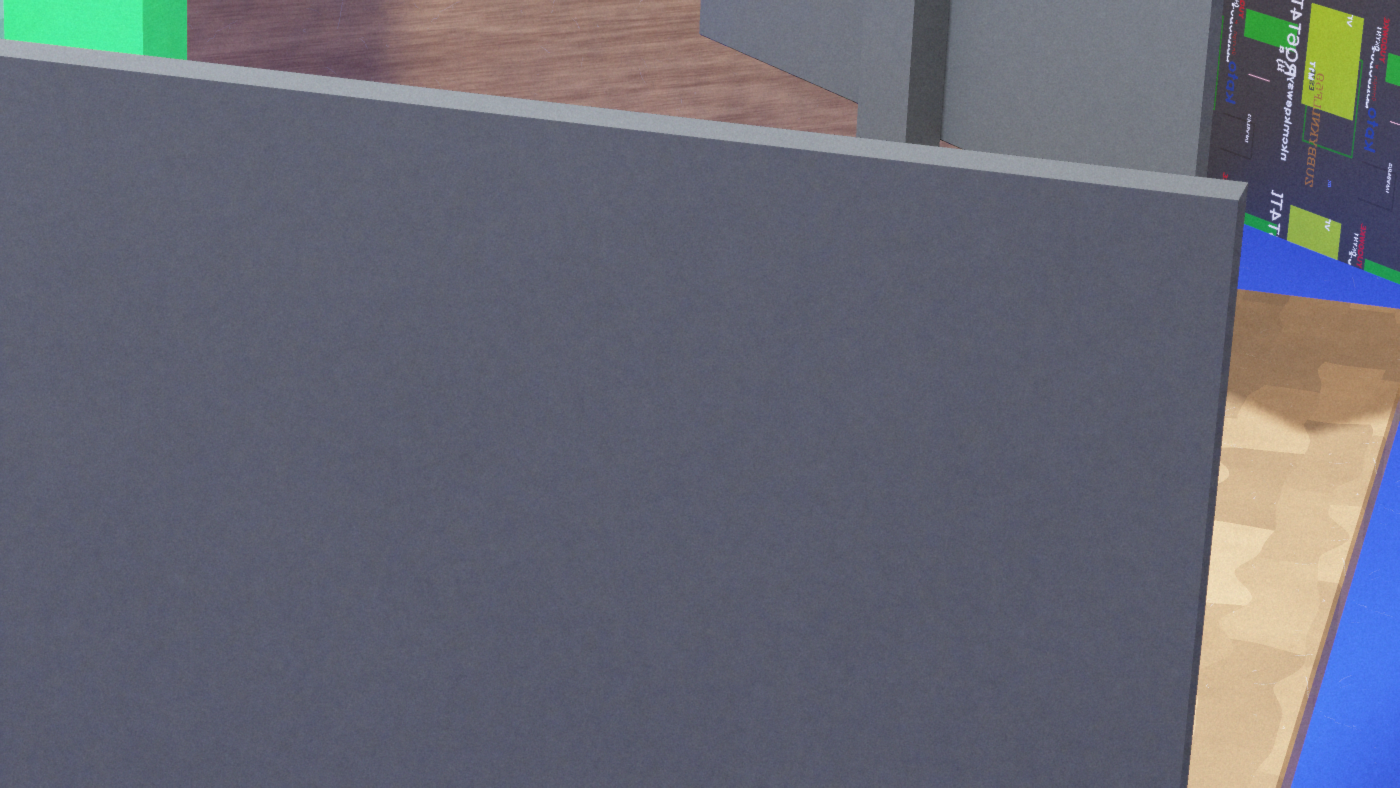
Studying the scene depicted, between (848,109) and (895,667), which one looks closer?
(895,667)

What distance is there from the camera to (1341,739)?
3.83m

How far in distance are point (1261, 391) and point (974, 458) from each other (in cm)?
109.5

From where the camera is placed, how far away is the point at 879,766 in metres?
0.99

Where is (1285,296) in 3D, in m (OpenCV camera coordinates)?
(0.385, -0.064, 2.202)

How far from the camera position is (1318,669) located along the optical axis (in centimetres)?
163.2

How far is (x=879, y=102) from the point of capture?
203.9cm

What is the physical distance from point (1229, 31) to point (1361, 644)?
1.99 metres

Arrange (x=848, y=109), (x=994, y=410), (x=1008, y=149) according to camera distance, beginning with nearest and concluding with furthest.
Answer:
(x=994, y=410)
(x=1008, y=149)
(x=848, y=109)

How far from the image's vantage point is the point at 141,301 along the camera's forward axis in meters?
1.01

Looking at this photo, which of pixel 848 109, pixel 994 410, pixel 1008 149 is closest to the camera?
pixel 994 410

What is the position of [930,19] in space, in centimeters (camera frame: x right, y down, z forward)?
(13.8, -22.4, 200.1)

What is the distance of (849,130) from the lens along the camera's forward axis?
18.171 feet

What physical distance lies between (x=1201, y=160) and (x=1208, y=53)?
6.0 cm

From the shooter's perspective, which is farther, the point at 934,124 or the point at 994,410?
the point at 934,124

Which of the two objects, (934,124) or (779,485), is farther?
(934,124)

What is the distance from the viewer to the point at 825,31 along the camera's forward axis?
2134mm

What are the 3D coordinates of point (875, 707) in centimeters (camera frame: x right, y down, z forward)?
(5.1, 9.2, 98.1)

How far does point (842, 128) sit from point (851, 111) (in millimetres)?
32

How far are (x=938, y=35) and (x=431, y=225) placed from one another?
3.505 ft

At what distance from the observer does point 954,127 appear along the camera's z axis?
2.02m

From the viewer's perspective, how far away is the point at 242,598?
103.1 centimetres

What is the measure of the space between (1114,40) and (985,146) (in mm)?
148
